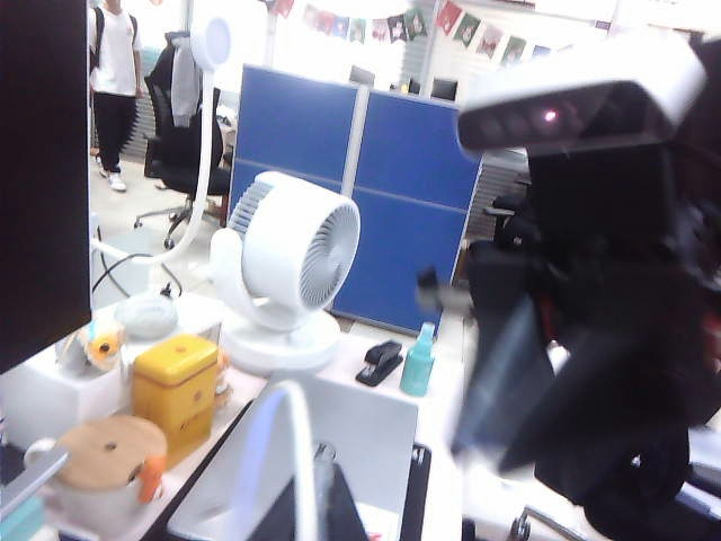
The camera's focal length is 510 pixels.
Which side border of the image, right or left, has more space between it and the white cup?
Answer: right
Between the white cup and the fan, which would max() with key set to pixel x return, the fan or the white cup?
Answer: the fan
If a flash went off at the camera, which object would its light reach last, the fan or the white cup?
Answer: the fan
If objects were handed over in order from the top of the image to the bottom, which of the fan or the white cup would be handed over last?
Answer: the white cup
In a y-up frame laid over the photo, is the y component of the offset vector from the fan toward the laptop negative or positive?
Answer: negative
